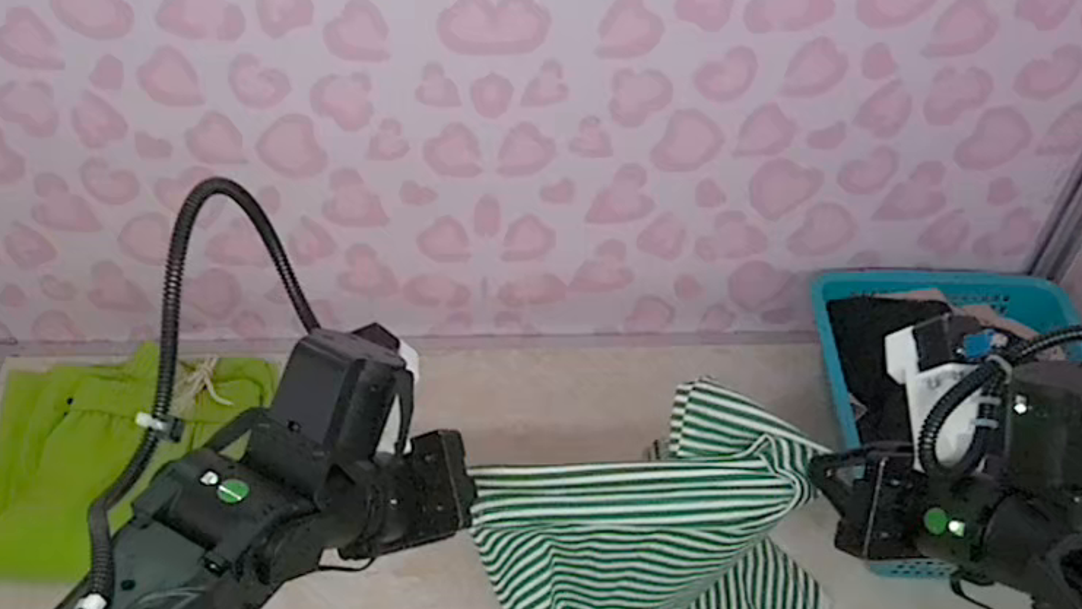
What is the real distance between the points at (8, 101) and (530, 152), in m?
0.503
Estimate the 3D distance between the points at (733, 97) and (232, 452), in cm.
67.5
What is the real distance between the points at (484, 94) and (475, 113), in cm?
2.0
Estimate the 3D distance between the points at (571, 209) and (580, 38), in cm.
18.7
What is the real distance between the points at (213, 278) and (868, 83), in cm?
68.8
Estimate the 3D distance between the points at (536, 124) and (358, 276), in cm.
26.0
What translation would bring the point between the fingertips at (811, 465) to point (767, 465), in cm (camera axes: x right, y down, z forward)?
-2.8, 0.0, 0.6
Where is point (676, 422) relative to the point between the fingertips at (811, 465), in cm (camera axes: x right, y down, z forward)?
-7.9, -3.0, 5.7
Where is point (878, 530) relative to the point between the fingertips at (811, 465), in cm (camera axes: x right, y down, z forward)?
0.5, 3.7, -10.1
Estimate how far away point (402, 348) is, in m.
0.736
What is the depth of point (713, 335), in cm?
126.7
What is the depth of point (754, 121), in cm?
106.2
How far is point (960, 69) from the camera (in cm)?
101.9
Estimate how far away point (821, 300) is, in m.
1.140
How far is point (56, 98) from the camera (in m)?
1.033
